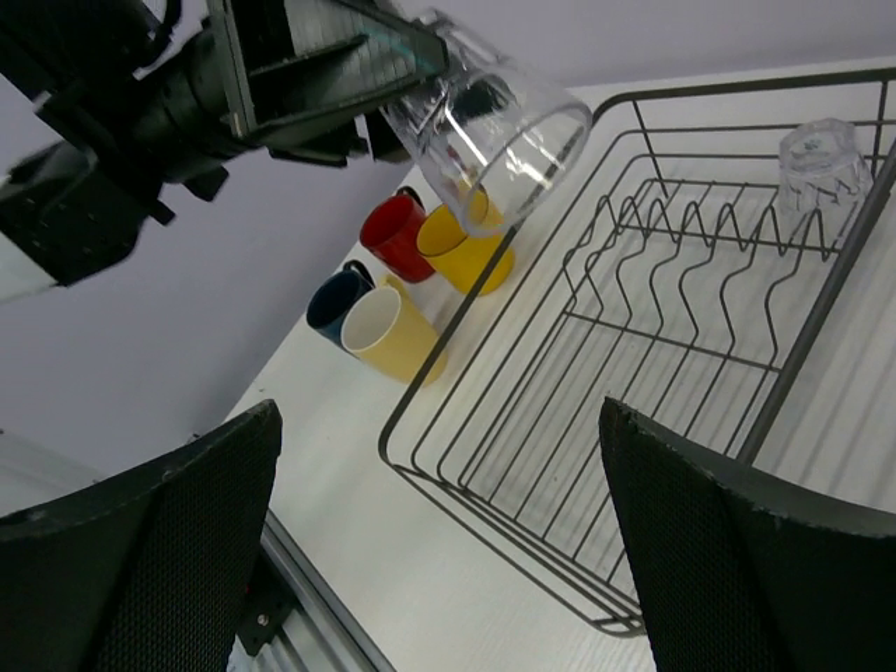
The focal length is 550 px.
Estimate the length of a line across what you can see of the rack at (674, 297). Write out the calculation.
Real size ~ 43.7 cm
Edge pixels: (496, 552), (806, 77)
Apparent size = sqrt((806 - 496)**2 + (552 - 77)**2) = 567 px
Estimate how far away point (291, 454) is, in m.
0.69
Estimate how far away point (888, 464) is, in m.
0.34
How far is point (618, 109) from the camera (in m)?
0.68
